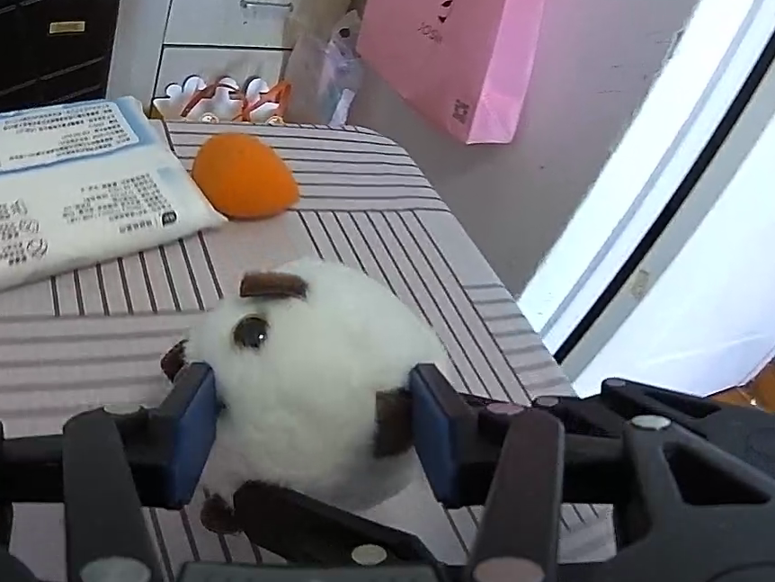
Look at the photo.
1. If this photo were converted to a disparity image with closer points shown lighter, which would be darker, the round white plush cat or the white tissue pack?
The white tissue pack
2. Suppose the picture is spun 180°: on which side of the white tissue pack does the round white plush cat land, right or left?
Left
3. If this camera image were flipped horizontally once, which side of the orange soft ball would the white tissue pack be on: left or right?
Right
